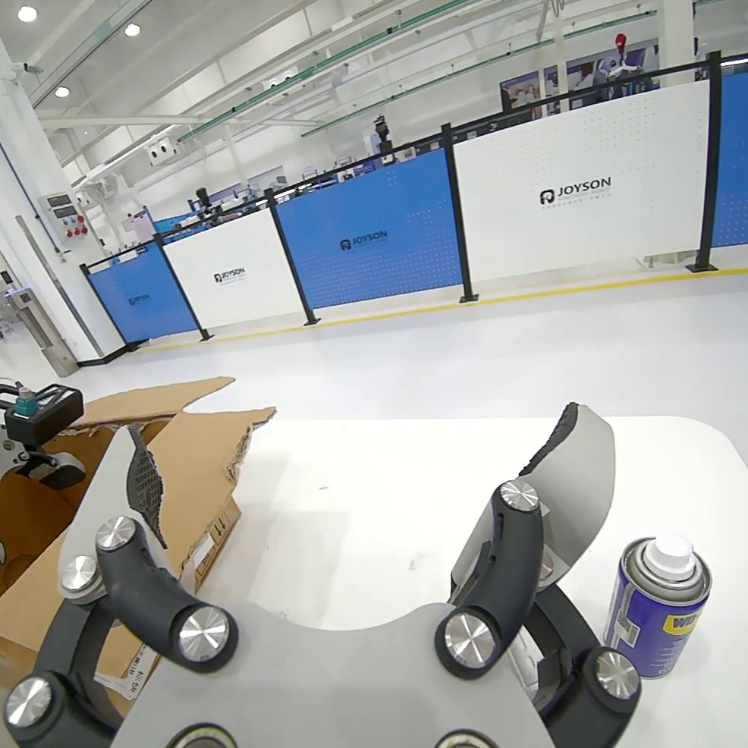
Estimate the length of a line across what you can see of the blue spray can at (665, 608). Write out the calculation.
Actual size: about 4.4 cm
Edges: (615, 585), (696, 623)
Size in pixels = sqrt((696 - 615)^2 + (623 - 585)^2) = 89 px
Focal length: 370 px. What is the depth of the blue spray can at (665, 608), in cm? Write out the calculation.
Depth = focal length * actual size / size in pixels = 370 * 4.4 / 89 = 18.3 cm
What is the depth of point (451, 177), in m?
2.388
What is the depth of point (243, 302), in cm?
353.7
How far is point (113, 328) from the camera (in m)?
4.214
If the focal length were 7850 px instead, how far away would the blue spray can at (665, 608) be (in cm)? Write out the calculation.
Depth = focal length * actual size / size in pixels = 7850 * 4.4 / 89 = 388.1 cm
